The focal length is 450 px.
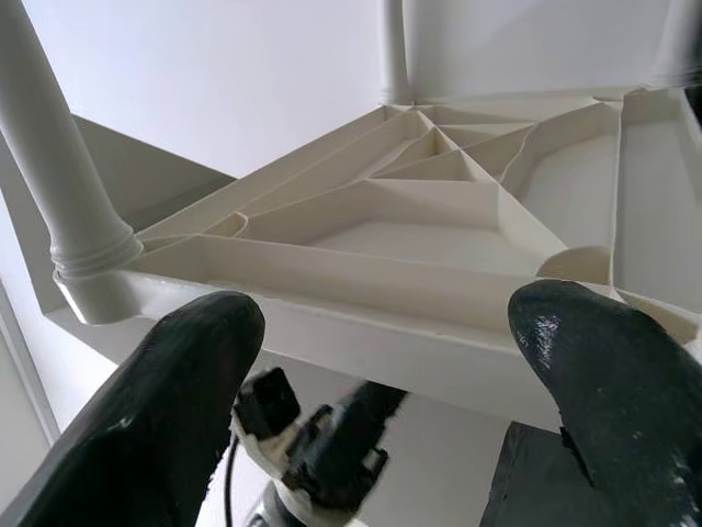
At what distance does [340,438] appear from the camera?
29.2cm

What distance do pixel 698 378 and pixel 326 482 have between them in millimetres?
264

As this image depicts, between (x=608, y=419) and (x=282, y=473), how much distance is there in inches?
9.76

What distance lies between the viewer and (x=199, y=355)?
0.073 meters

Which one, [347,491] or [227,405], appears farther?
[347,491]

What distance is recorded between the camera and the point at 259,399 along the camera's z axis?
0.998 feet

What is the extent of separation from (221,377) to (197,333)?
0.034ft

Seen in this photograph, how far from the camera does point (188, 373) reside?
0.069 m

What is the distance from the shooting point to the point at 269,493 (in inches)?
11.38

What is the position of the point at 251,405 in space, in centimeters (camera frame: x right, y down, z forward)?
(-6.8, 10.1, 30.1)

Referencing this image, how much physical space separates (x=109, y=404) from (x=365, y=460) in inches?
10.41

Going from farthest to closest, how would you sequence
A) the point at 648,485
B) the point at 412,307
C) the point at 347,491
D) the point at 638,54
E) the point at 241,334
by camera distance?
the point at 638,54 → the point at 347,491 → the point at 412,307 → the point at 241,334 → the point at 648,485

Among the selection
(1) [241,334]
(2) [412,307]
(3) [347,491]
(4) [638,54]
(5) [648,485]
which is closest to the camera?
(5) [648,485]

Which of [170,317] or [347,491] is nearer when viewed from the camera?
[170,317]

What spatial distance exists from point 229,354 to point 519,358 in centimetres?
6.7

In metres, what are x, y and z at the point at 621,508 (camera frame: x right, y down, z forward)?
(0.041, 0.038, 0.067)

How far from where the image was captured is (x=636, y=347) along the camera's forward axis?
6.9cm

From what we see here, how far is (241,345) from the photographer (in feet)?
0.284

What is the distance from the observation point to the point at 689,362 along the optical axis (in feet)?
0.213

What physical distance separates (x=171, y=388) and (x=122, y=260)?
0.169m

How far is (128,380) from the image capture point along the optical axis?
6.3 centimetres

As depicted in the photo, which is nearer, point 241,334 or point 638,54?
point 241,334

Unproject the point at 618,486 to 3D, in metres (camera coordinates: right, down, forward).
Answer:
(0.042, 0.036, 0.068)
